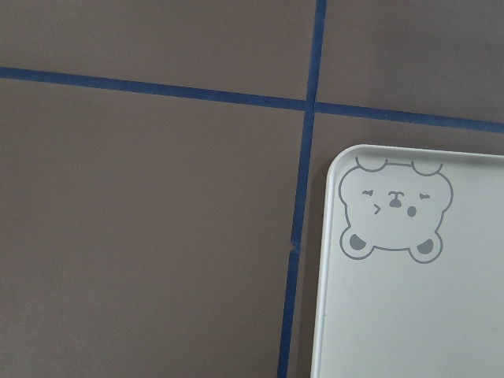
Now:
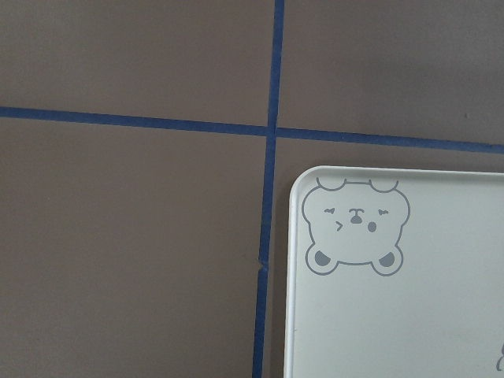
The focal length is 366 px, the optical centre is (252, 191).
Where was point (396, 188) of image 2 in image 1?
[440, 172]
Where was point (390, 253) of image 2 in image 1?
[429, 240]
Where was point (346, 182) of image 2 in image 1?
[387, 163]
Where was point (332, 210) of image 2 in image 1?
[371, 192]
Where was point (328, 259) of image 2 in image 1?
[364, 243]
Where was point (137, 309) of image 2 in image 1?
[164, 285]
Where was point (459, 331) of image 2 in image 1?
[496, 323]
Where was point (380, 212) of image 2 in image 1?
[421, 196]
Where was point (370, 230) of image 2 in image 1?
[409, 215]
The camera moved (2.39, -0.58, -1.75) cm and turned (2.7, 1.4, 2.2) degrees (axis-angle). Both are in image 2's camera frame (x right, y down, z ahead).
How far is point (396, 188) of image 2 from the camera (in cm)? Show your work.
Same point in image 1: (440, 172)
Lens distortion: small
Without the rotation = (440, 172) rotated by (-2.7, -1.4, -2.2) degrees = (428, 182)
Shift in x = 428 - 396 = 32 px
Pixels from centre = 428 - 252 = 176 px
Depth = (focal length × move right - pixels from centre × move ahead) / shift = (366 × 2.39 - 176 × (-1.75)) / 32 = (874.74 - (-308)) / 32 = 1182.74 / 32 = 37.0 cm
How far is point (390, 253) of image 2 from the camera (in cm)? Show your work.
Same point in image 1: (429, 240)
Lens distortion: small
Without the rotation = (429, 240) rotated by (-2.7, -1.4, -2.2) degrees = (421, 250)
Shift in x = 421 - 390 = 31 px
Pixels from centre = 421 - 252 = 169 px
Depth = (focal length × move right - pixels from centre × move ahead) / shift = (366 × 2.39 - 169 × (-1.75)) / 31 = (874.74 - (-295.75)) / 31 = 1170.49 / 31 = 37.8 cm
